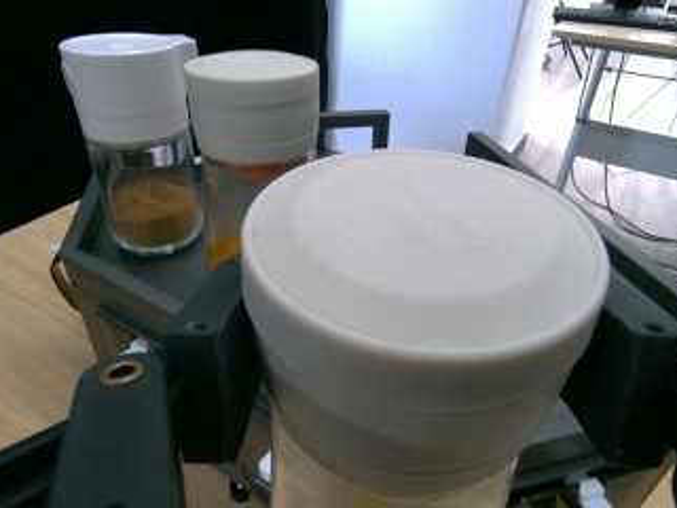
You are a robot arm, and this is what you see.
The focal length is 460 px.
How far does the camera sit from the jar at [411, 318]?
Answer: Approximately 50 mm.
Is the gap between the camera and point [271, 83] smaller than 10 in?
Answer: yes
